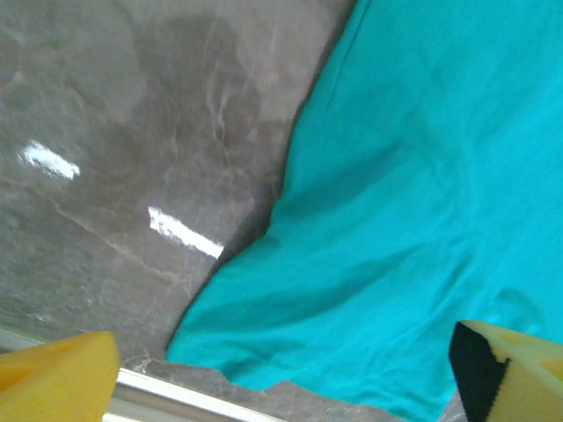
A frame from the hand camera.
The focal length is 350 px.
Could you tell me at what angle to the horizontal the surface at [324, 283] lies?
1 degree

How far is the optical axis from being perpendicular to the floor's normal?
63 degrees

